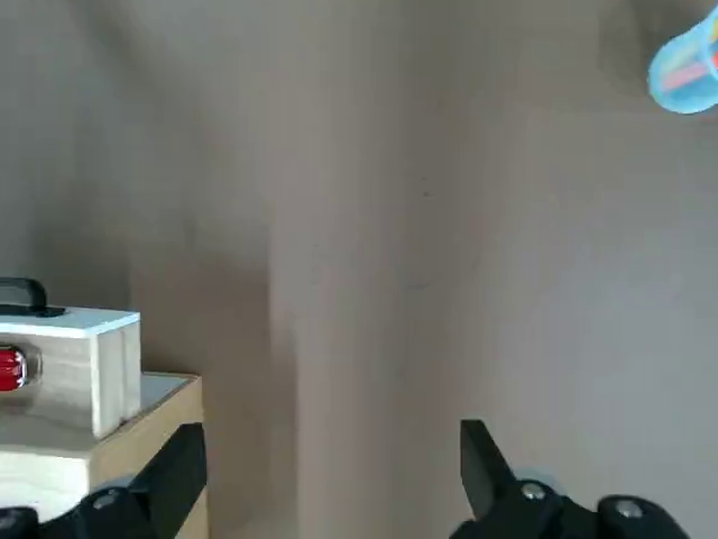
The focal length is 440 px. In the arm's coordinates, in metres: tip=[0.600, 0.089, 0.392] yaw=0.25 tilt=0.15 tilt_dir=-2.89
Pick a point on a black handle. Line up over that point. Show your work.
Black handle: pixel (36, 308)
Going straight down, the gripper lands at: (401, 279)
Error right in the picture ≈ -0.360 m
Error up in the picture ≈ -0.012 m
Picture right, in the arm's axes = (cos(yaw), sin(yaw)) = (cos(0.25), sin(0.25)) = (0.969, 0.247)
Picture up, in the arm's axes = (-sin(yaw), cos(yaw)) = (-0.247, 0.969)
Move = error right · picture right + error up · picture up = -0.360 · (0.969, 0.247) + (-0.012) · (-0.247, 0.969) = (-0.346, -0.101) m
Target = tip + move = (0.600, 0.089) + (-0.346, -0.101) = (0.254, -0.012) m
Length of the move = √((-0.346)² + (-0.101)²) = 0.360 m
Lined up already (within 0.02 m)? 0.360 ≥ 0.02, so no
